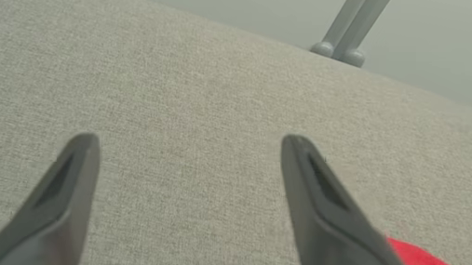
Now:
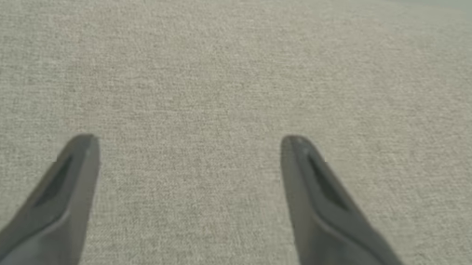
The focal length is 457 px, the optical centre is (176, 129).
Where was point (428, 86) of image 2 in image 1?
[457, 156]
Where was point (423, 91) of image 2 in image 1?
[452, 158]
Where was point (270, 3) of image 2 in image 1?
[347, 74]
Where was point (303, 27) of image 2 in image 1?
[369, 94]
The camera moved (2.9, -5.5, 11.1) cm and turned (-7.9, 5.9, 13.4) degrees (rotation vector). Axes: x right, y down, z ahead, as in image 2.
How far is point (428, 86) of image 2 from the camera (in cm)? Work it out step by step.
In image 1: (457, 156)
Lens distortion: small
With the camera's turn undone = (457, 156) rotated by (7.9, -5.9, -13.4) degrees = (390, 36)
Shift in y = 36 - 86 = -50 px
Pixels from centre = 36 - 129 = -93 px
Depth = (focal length * move down - pixels from centre * move ahead) / shift = (457 * (-5.5) - (-93) * 11.1) / (-50) = (-2513.5 - (-1032.3)) / (-50) = -1481.2 / (-50) = 29.6 cm
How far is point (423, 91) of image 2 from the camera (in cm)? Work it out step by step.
In image 1: (452, 158)
Lens distortion: small
With the camera's turn undone = (452, 158) rotated by (7.9, -5.9, -13.4) degrees = (386, 39)
Shift in y = 39 - 91 = -52 px
Pixels from centre = 39 - 129 = -90 px
Depth = (focal length * move down - pixels from centre * move ahead) / shift = (457 * (-5.5) - (-90) * 11.1) / (-52) = (-2513.5 - (-999)) / (-52) = -1514.5 / (-52) = 29.1 cm
